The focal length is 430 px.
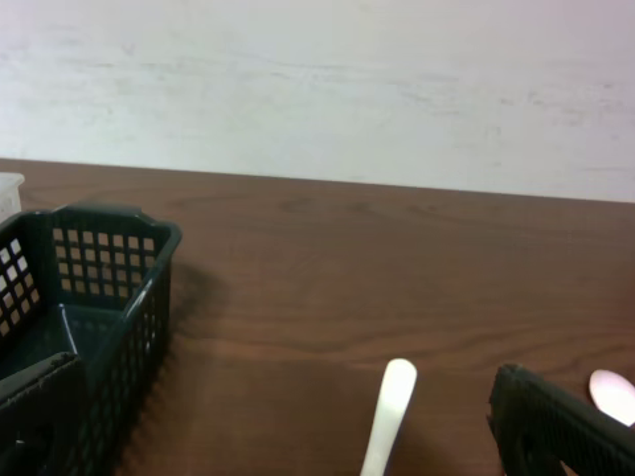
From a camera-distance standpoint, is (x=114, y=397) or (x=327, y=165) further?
(x=327, y=165)

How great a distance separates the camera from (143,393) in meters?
0.284

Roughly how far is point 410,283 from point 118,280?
0.880ft

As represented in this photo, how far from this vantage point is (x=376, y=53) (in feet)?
1.729

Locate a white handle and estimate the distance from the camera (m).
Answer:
[389,410], 0.285 m

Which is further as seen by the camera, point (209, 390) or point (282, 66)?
point (282, 66)

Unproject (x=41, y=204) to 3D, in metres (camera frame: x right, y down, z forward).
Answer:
(-0.329, -0.040, 0.486)

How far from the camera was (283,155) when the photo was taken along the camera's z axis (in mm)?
597

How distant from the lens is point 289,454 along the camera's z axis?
260 mm

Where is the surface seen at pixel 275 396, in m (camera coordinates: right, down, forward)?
(-0.029, 0.109, 0.295)

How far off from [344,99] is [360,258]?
0.223 m

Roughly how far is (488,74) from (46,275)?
0.537 meters

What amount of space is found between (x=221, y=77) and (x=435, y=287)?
1.182 feet

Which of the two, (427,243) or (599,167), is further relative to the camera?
(599,167)

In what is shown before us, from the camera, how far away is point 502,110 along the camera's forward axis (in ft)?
1.890

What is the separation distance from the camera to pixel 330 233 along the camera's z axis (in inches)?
19.53

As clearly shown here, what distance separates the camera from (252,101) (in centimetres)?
55.1

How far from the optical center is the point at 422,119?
1.894 ft
